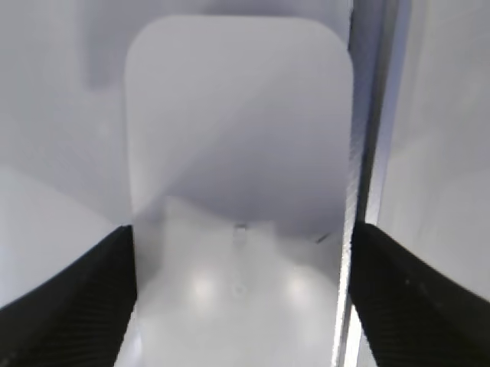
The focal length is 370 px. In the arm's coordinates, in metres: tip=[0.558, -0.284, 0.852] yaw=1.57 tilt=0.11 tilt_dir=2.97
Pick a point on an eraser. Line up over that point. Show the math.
Eraser: at (238, 152)
Where the gripper would land: (243, 248)
Error right in the image ~ -0.002 m
Error up in the image ~ 0.032 m
Image right, in the arm's axes = (cos(yaw), sin(yaw)) = (cos(1.57), sin(1.57)) = (0.001, 1.000)
Image up, in the arm's axes = (-sin(yaw), cos(yaw)) = (-1.000, 0.001)
Move = error right * image right + error up * image up = -0.002 * (0.001, 1.000) + 0.032 * (-1.000, 0.001) = (-0.032, -0.002) m
New position = tip + move = (0.558, -0.284) + (-0.032, -0.002) = (0.526, -0.286) m
Distance to move = sqrt((-0.032)**2 + (-0.002)**2) = 0.032 m
Lined up already (within 0.02 m)? 0.032 >= 0.02, so no
